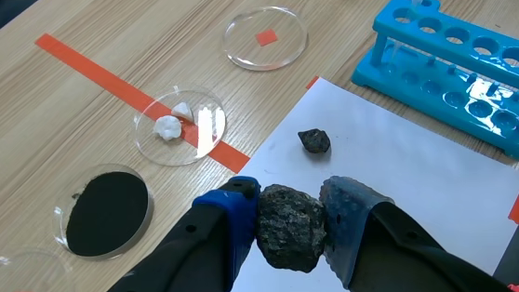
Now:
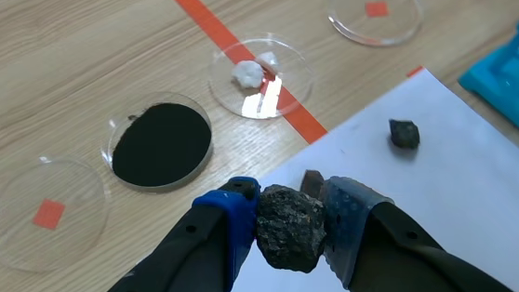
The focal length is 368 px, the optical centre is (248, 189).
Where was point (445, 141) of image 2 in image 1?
[352, 136]
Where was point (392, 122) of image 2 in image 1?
[300, 134]
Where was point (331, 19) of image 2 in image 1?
[230, 56]
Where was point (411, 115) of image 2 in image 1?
[316, 123]
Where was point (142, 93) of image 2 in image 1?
[79, 171]
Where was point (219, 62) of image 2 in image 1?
[141, 124]
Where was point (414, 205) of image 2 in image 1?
hidden
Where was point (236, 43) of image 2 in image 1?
[152, 102]
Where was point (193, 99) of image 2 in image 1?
[125, 163]
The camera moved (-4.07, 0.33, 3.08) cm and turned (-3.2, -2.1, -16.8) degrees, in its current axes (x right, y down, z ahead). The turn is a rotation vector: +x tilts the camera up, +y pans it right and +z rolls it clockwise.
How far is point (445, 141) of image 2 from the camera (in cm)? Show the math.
Match in image 1: (352, 136)
Lens distortion: small
Corrected for the turn = (352, 136) rotated by (3.2, 2.1, 16.8) degrees = (382, 149)
Disparity in x = 382 − 445 = -63 px
Pixels from centre = 382 − 248 = 134 px
Depth = (focal length × move right − pixels from centre × move ahead) ÷ disparity = (368 × (-4.07) − 134 × 3.08) ÷ (-63) = (-1497.76 − 412.72) ÷ (-63) = -1910.48 ÷ (-63) = 30.3 cm
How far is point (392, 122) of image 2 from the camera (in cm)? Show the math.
Match in image 1: (300, 134)
Lens distortion: small
Corrected for the turn = (300, 134) rotated by (3.2, 2.1, 16.8) degrees = (331, 132)
Disparity in x = 331 − 392 = -61 px
Pixels from centre = 331 − 248 = 83 px
Depth = (focal length × move right − pixels from centre × move ahead) ÷ disparity = (368 × (-4.07) − 83 × 3.08) ÷ (-61) = (-1497.76 − 255.64) ÷ (-61) = -1753.4 ÷ (-61) = 28.7 cm
